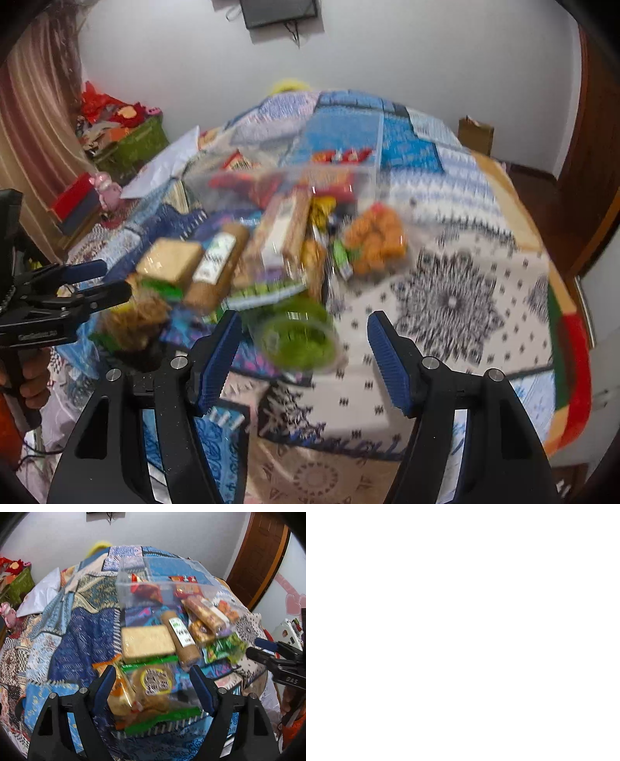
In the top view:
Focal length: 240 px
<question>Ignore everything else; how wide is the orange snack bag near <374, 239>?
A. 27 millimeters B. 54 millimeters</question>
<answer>B. 54 millimeters</answer>
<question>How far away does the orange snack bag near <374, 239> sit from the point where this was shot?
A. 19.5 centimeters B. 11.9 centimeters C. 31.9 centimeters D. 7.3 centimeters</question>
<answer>A. 19.5 centimeters</answer>
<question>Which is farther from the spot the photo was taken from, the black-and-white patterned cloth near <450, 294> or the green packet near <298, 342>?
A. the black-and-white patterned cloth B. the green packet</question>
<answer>A. the black-and-white patterned cloth</answer>
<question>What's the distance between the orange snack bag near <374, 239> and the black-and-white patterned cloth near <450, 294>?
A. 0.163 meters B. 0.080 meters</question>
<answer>B. 0.080 meters</answer>
